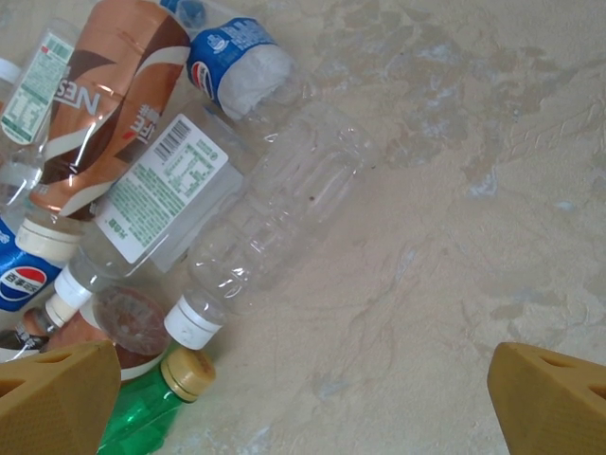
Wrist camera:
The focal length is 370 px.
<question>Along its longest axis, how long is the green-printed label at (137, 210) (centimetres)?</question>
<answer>Somewhere around 9.1 cm.</answer>
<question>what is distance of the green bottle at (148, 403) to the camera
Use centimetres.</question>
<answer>Approximately 21.1 cm.</answer>
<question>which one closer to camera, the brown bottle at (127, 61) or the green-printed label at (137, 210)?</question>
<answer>The brown bottle is in front.</answer>
